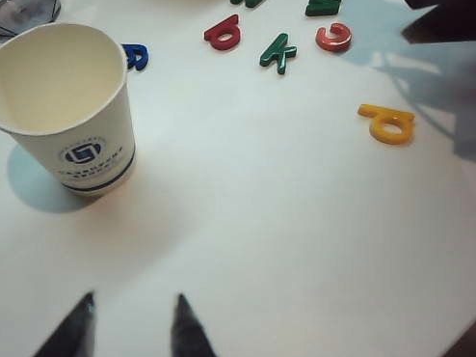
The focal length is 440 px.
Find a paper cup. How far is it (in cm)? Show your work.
Position in the image: (51, 86)
Opposite edges: (6, 42), (134, 151)
Size in pixels = √((134 − 6)² + (151 − 42)²) = 168 px
Real size ≈ 9.3 cm
Depth = focal length × real size ÷ size in pixels = 440 × 9.3 ÷ 168 = 24.4 cm
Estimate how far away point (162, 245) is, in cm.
24.9
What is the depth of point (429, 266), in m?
0.23
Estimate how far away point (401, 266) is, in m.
0.23
